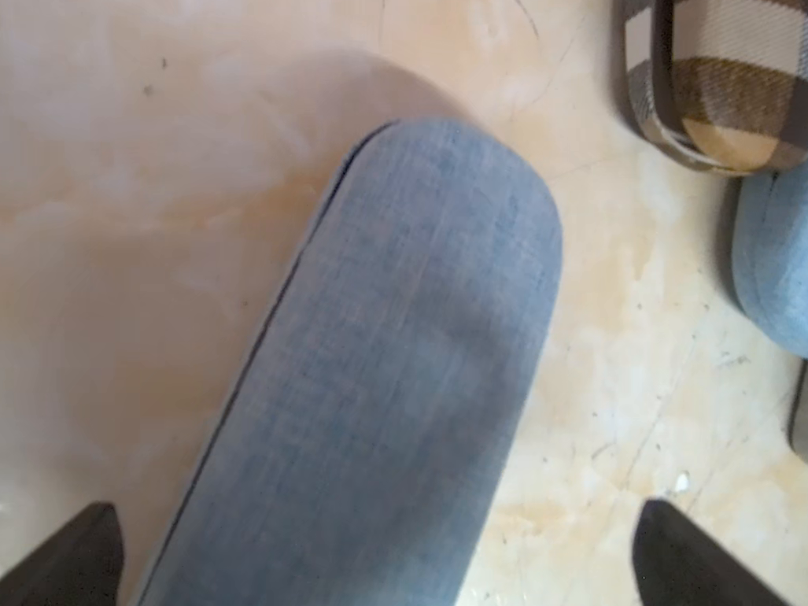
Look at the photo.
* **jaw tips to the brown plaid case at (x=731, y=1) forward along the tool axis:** 3.6 inches
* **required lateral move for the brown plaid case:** right
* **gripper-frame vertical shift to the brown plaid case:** up 3.0 inches
